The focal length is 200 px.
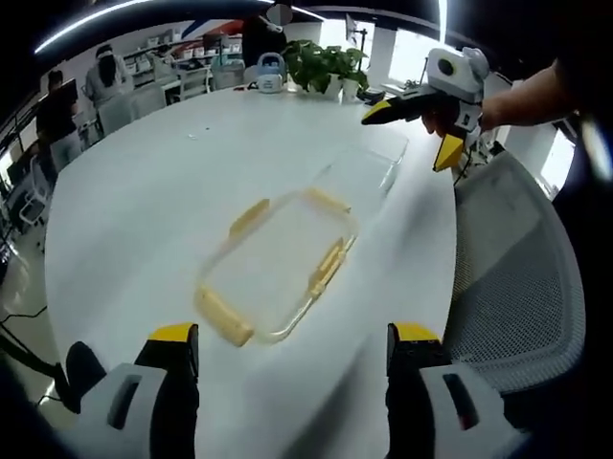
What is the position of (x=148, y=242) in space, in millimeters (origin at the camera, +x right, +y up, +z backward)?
(-194, -14, -203)

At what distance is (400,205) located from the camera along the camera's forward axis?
0.288 metres

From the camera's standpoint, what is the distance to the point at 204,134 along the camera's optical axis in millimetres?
418

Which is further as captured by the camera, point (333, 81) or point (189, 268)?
point (333, 81)

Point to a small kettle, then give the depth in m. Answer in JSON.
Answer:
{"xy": [269, 69], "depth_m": 0.696}

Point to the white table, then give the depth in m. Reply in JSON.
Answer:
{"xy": [144, 191], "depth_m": 0.267}

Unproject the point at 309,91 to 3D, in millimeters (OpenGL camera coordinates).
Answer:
(34, 647, -775)

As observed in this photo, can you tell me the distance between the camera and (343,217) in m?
0.256

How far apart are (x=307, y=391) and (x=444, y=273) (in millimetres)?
211

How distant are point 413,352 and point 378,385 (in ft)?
0.316

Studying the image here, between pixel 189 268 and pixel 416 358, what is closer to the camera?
pixel 416 358

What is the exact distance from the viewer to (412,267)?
0.213 meters

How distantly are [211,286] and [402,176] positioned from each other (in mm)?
369

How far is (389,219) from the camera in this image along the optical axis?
26.3 centimetres

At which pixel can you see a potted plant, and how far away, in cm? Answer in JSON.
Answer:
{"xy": [321, 65], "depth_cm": 60.4}

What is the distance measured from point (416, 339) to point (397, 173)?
1.146 ft

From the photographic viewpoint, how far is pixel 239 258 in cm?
20.4

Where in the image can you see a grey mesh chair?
(512,277)

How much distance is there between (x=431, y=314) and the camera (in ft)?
0.568

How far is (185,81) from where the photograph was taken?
1997 mm

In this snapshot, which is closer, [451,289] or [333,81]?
[451,289]
